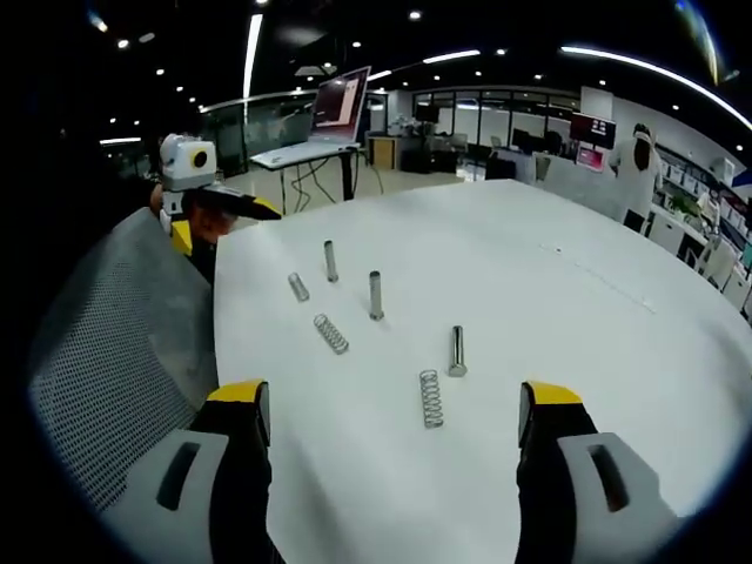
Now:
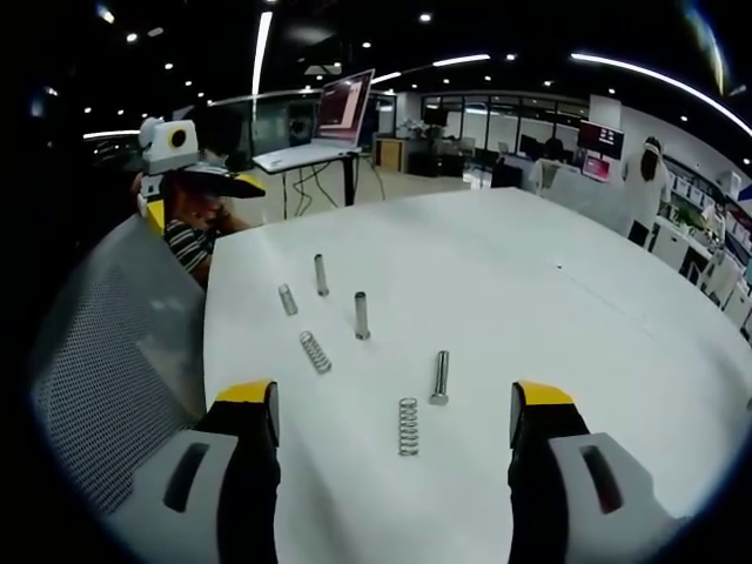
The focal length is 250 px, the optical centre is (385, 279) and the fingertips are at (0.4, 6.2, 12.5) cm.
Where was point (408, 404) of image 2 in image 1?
[428, 377]
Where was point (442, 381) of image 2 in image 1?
[459, 354]
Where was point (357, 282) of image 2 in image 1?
[366, 268]
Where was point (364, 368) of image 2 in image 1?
[380, 347]
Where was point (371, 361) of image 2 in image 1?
[387, 340]
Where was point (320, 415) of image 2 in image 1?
[339, 394]
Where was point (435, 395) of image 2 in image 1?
[454, 366]
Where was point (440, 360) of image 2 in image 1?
[455, 334]
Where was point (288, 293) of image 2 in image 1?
[298, 281]
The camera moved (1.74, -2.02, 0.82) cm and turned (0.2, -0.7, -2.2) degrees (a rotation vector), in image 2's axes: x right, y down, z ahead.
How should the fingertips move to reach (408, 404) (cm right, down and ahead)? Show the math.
In image 1: (428, 377)
Lens distortion: too large to triangulate
Depth by eye ≈ 20.3 cm
Right of the camera ≈ 2.1 cm
Down from the camera ≈ 11.2 cm
Offset = (right, down, depth) - fingertips = (2.1, 11.2, 20.3) - (0.4, 6.2, 12.5) = (1.7, 5.0, 7.8) cm
Would the fingertips close on that exact spot? no
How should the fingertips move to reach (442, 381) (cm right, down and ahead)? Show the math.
In image 1: (459, 354)
Lens distortion: too large to triangulate
Depth by eye ≈ 21.7 cm
Right of the camera ≈ 5.4 cm
Down from the camera ≈ 9.5 cm
Offset = (right, down, depth) - fingertips = (5.4, 9.5, 21.7) - (0.4, 6.2, 12.5) = (5.0, 3.3, 9.2) cm
Would the fingertips close on that exact spot? no
